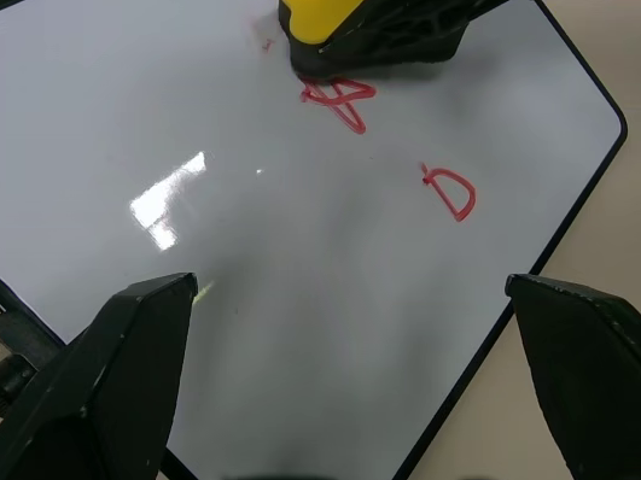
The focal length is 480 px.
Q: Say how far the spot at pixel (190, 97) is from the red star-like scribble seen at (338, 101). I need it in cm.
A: 5.1 centimetres
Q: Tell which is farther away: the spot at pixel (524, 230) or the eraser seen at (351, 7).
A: the spot at pixel (524, 230)
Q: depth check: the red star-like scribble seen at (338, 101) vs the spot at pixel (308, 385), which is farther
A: the red star-like scribble seen at (338, 101)
